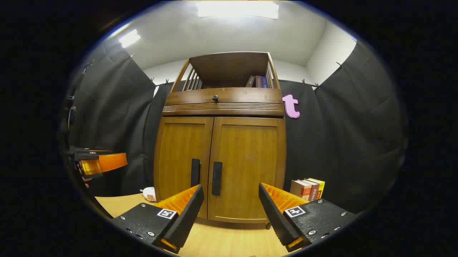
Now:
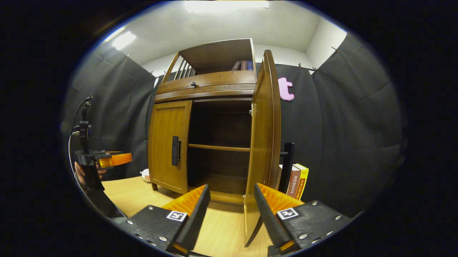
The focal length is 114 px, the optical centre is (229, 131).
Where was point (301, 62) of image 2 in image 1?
[304, 78]
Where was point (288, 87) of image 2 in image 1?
[294, 104]
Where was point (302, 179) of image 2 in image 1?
[319, 191]
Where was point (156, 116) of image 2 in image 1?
[165, 132]
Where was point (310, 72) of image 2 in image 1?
[313, 88]
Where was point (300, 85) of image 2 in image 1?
[305, 102]
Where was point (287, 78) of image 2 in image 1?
[293, 95]
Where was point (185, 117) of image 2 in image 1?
[203, 136]
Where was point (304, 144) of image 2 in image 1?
[309, 160]
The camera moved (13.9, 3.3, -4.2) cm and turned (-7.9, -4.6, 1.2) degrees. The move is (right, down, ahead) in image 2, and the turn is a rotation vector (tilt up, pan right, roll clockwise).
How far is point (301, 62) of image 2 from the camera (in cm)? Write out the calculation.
In image 1: (304, 78)
Lens distortion: too large to triangulate
Depth by eye ≈ 102.0 cm
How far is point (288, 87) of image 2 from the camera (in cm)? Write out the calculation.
In image 1: (294, 104)
Lens distortion: too large to triangulate
Depth by eye ≈ 87.1 cm
